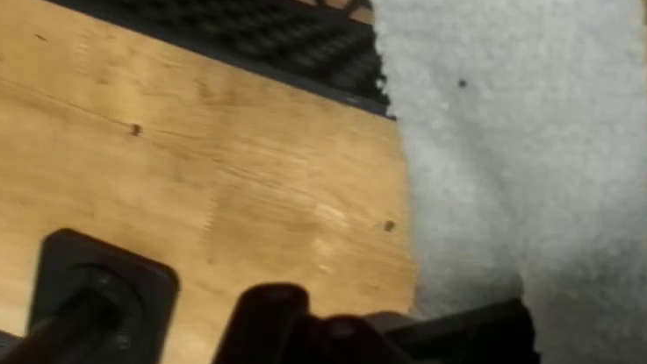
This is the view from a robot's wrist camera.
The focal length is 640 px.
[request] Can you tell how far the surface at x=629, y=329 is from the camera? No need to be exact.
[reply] Somewhere near 0.11 m.
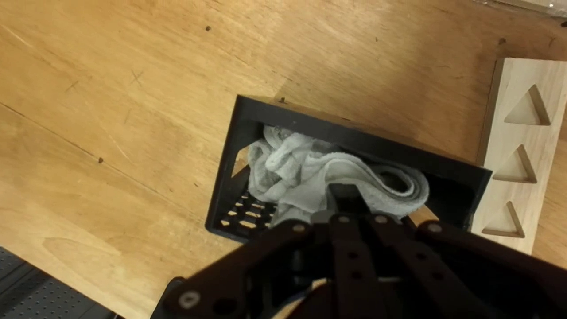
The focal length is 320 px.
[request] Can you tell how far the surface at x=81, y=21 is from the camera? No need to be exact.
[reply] Somewhere near 0.30 m.
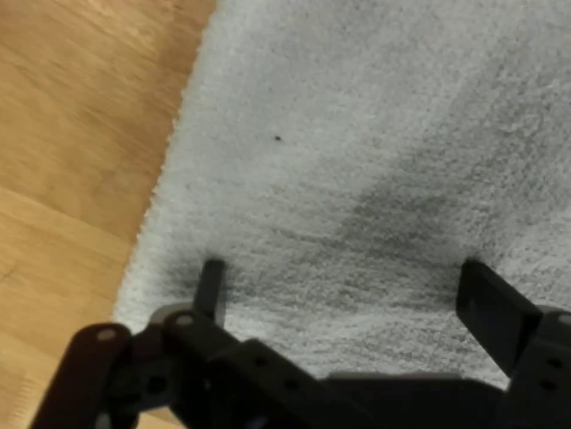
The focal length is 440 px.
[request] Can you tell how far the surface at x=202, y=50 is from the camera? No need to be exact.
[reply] Somewhere near 0.14 m.
